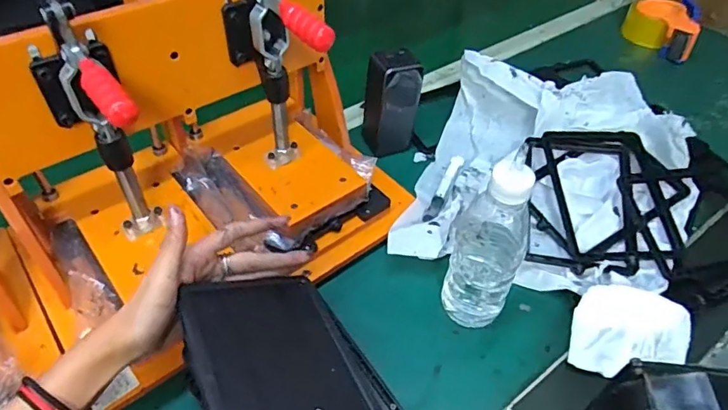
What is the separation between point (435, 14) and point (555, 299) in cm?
108.9

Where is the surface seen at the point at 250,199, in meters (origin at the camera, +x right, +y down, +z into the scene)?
(-0.119, -0.006, 0.527)

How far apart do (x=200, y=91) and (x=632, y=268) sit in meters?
0.472

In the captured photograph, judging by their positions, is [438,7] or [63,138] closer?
[63,138]

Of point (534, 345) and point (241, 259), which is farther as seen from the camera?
point (534, 345)

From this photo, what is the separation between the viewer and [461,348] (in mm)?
486

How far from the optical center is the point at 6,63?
363 mm

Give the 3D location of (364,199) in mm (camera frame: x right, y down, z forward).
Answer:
(0, -6, 557)

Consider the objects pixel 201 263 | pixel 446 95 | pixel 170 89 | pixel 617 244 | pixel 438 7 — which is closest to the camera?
pixel 201 263

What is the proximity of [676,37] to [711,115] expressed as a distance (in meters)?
0.169

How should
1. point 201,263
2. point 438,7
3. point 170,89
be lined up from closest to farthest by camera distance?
point 201,263
point 170,89
point 438,7

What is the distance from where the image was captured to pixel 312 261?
0.521 meters

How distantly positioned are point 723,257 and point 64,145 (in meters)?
0.658

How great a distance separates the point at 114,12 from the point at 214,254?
0.203 meters

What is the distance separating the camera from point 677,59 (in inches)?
33.81

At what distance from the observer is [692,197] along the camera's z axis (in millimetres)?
567

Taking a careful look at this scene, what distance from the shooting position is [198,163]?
0.574m

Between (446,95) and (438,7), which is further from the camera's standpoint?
(438,7)

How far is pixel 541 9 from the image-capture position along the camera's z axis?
1341 mm

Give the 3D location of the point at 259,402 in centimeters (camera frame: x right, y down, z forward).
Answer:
(-7.0, 13.3, 33.7)

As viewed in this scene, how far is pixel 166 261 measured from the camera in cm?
36.9

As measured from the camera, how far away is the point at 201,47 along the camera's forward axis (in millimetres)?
457

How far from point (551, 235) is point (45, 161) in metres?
0.501
